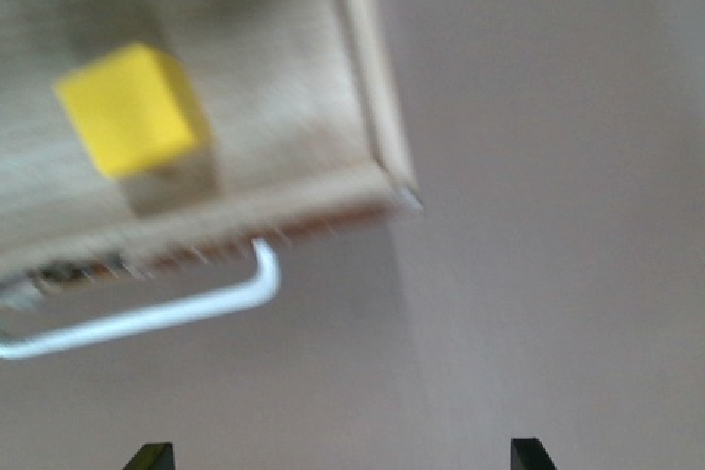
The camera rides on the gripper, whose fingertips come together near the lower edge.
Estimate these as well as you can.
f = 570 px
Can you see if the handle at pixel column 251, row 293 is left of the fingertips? Yes
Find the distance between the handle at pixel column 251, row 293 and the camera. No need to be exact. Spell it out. Thirty-one centimetres
